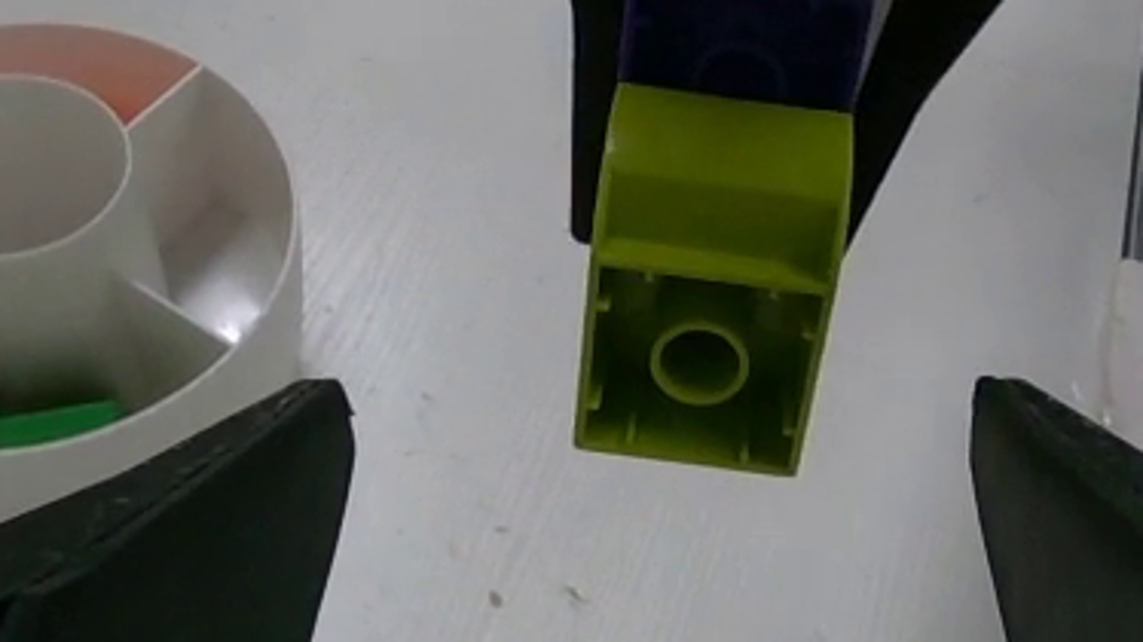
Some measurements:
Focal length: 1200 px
| max dimension of the lime-green brick at x=722, y=197 | 4.8 cm. |
| the lime-green brick at x=722, y=197 distance from viewpoint | 14.7 cm. |
| the lime-green brick at x=722, y=197 width across | 2.9 cm. |
